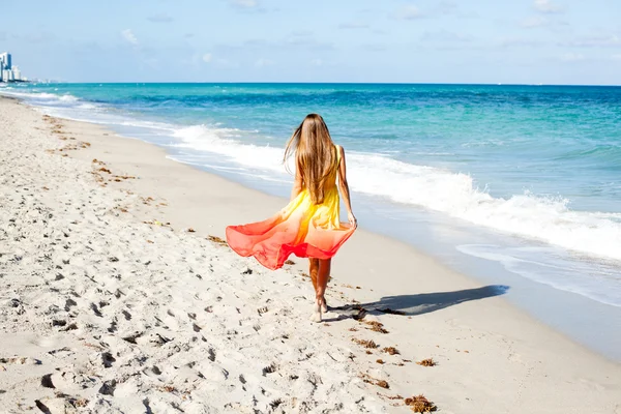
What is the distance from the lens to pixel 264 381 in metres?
4.00

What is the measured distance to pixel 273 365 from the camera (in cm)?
426

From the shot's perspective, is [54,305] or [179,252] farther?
[179,252]

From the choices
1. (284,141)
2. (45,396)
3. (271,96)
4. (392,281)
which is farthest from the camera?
(271,96)

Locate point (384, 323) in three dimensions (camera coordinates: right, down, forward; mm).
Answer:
(661, 1040, 5496)

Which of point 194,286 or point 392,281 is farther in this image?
point 392,281

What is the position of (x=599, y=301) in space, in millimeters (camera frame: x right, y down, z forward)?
(2882, 943, 6133)

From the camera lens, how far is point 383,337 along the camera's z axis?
514 centimetres

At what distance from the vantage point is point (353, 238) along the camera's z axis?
845 cm

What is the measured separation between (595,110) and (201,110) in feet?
91.6

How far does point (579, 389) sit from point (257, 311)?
263 cm

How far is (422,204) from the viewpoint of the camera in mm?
11016

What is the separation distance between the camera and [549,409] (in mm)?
4008

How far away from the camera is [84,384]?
137 inches

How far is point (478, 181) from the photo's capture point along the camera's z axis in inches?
533

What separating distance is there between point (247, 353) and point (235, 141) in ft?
57.3

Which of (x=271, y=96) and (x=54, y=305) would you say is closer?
(x=54, y=305)

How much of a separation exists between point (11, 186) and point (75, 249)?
3830 mm

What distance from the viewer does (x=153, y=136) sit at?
75.8ft

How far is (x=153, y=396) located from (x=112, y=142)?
55.0ft

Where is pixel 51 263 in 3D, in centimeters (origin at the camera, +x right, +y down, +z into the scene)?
(-242, 53, 574)

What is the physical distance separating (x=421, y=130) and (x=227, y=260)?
851 inches

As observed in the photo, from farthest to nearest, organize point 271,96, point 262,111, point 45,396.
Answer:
point 271,96 > point 262,111 > point 45,396
